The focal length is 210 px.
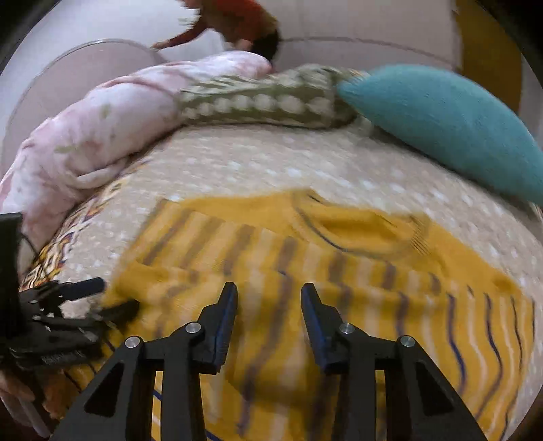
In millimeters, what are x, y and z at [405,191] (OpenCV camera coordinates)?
(158, -47, 198)

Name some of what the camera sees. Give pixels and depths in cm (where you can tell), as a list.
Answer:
- person [237,26]
- sweater [339,277]: 13.8 cm

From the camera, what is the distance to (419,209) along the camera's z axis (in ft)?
0.588

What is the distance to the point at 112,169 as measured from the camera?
1.288 ft

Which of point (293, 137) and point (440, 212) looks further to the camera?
point (293, 137)

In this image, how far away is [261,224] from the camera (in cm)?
18.0

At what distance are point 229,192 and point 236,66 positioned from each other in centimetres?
72.1

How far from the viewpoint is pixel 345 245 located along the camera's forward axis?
0.536 feet

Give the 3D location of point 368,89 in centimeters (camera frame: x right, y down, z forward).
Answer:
(12.5, -17.9, 19.3)

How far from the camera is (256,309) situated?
5.03 inches

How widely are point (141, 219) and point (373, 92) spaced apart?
1.149 feet

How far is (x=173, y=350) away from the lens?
0.203 ft

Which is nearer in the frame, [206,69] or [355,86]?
[355,86]

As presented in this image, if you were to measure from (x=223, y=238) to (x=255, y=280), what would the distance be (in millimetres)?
56

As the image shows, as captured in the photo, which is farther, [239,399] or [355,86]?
[355,86]

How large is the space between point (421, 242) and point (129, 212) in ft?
1.207

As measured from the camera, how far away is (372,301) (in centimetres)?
11.8

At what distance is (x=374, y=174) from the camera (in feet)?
0.744
